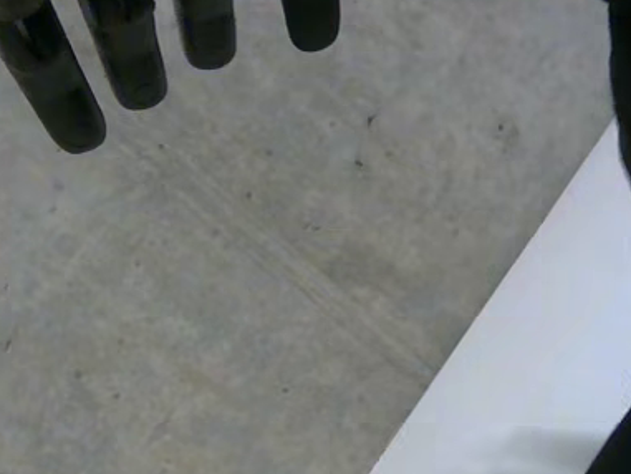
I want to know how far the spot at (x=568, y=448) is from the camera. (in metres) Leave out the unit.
0.296
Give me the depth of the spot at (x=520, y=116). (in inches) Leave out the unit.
22.9
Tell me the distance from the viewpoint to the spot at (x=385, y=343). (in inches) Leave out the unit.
20.0
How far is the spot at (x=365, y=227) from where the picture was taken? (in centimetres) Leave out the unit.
52.6
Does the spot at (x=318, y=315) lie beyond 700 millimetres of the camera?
no
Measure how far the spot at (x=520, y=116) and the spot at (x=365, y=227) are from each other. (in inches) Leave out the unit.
7.1
